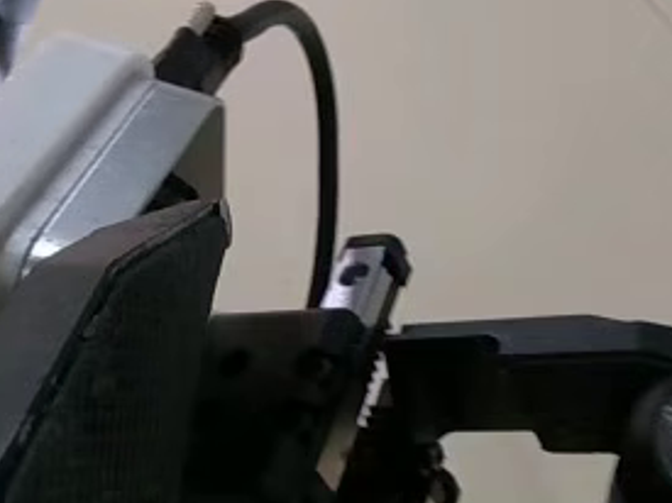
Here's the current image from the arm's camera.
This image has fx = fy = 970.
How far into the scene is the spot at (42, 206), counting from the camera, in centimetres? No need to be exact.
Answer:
~13 cm
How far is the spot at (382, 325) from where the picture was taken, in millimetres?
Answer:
~183 mm
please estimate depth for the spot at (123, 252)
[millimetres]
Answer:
~85 mm
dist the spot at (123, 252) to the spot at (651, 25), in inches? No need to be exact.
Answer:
~20 in
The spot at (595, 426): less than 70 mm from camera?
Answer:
no
